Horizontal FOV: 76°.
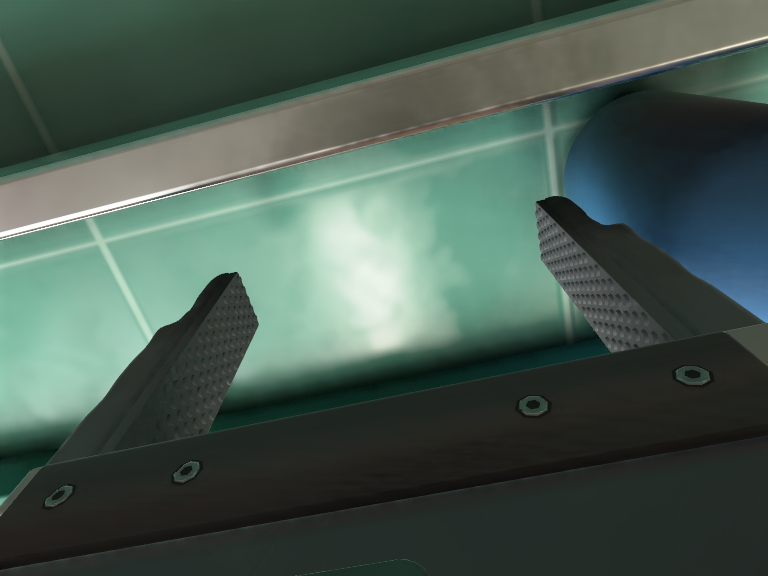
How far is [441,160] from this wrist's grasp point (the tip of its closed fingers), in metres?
0.070

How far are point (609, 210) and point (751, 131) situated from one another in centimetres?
5.2

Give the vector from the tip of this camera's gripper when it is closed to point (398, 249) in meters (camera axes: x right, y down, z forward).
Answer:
(0.005, -0.011, 0.060)

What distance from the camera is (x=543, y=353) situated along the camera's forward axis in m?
0.266

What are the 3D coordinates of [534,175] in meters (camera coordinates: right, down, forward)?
(0.070, -0.052, 0.230)

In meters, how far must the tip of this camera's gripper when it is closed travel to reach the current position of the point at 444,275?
0.072

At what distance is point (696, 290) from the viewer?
100 mm

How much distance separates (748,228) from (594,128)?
0.318 feet

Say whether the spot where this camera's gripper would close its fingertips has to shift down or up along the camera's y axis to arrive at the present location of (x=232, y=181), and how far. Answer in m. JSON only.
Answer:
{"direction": "up", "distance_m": 0.037}

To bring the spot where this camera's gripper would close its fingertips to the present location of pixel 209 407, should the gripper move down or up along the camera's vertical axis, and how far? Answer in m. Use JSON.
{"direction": "down", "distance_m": 0.043}

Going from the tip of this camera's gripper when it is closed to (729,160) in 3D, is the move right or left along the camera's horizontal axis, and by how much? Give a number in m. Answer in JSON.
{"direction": "right", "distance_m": 0.090}

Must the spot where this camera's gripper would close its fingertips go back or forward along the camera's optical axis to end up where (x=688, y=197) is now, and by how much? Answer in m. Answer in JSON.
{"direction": "back", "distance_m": 0.048}

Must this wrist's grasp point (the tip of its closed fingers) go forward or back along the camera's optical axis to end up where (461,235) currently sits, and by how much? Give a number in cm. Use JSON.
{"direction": "forward", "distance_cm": 5.7}

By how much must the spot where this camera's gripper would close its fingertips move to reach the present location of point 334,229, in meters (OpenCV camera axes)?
(-0.026, -0.020, 0.056)

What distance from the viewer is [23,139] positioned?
22.4 centimetres

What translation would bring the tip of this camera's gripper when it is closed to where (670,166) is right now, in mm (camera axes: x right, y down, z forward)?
(84, -28, -37)

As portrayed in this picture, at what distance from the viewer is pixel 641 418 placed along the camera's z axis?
61mm

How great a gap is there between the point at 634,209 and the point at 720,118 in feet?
0.111

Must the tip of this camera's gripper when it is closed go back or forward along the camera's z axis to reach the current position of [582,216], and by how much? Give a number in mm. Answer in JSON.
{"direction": "back", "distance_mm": 34}

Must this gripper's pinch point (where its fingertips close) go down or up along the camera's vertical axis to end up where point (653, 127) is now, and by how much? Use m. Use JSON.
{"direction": "up", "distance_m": 0.047}
